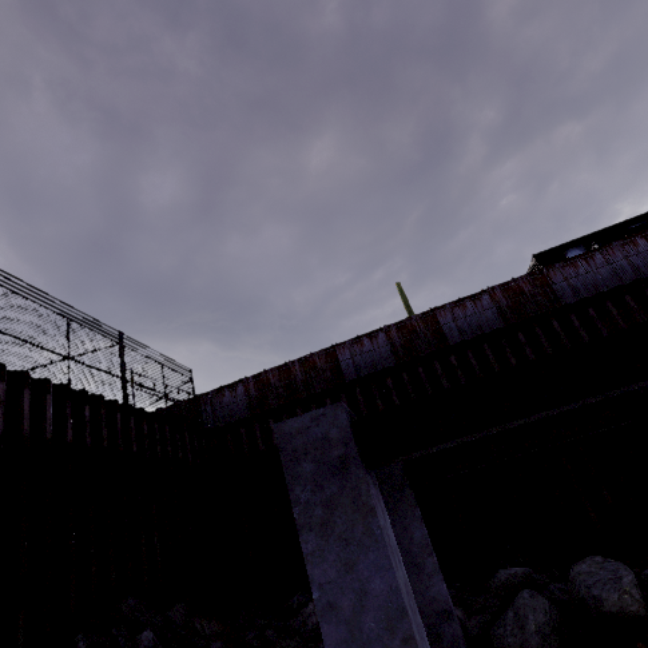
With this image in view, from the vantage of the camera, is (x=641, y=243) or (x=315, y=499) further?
(x=641, y=243)

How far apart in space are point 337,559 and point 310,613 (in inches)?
337

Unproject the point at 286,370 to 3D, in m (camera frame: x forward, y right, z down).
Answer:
(16.91, -1.51, 1.89)

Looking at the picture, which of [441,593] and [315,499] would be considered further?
[441,593]

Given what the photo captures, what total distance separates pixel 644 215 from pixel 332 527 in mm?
23990

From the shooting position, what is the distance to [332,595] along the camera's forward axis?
2.93 metres

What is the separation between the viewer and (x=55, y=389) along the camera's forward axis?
8.41 meters

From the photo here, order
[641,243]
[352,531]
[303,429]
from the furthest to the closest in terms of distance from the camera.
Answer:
1. [641,243]
2. [303,429]
3. [352,531]

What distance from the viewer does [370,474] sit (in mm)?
3485

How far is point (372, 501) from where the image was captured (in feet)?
10.2

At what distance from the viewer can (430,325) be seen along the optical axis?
1613 cm

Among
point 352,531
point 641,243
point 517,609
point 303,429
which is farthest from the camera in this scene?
point 641,243

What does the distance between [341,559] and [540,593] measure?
7.28 m

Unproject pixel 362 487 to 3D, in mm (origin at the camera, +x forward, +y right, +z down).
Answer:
(3150, 282, 1208)

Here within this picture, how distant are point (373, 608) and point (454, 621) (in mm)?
5146

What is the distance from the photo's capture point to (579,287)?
1535 centimetres

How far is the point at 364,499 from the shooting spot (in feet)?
10.2

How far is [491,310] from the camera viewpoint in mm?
15814

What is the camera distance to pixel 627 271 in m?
15.2

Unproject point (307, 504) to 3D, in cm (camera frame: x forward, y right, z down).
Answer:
(320, -12, 137)

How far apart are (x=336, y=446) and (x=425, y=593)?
5325 millimetres

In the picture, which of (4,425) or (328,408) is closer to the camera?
(328,408)

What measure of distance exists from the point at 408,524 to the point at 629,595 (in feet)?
11.7
